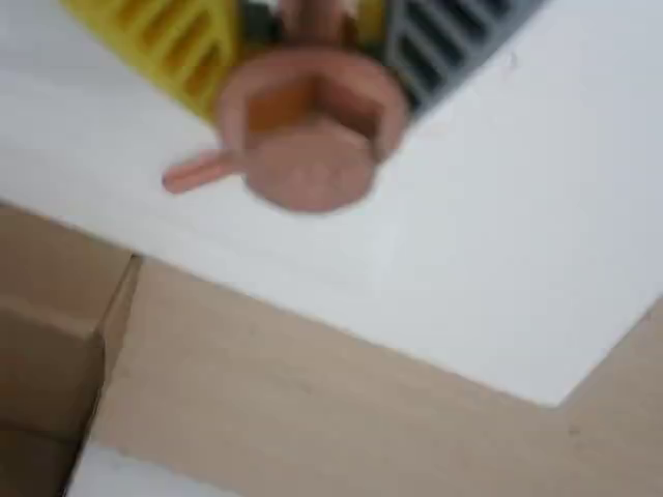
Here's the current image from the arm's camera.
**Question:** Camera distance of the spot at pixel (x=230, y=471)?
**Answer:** About 27.9 centimetres.

